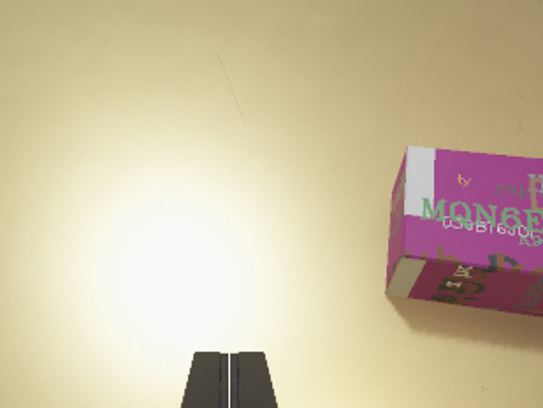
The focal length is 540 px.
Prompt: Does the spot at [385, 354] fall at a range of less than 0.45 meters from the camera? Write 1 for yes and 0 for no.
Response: 1

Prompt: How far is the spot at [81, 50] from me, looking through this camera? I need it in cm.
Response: 27.5

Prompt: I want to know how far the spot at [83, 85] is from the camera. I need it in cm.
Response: 26.1

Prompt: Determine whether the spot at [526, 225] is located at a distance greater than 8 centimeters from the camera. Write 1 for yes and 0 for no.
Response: 1

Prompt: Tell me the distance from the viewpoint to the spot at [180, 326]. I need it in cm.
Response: 19.2

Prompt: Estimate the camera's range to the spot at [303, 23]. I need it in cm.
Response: 28.2

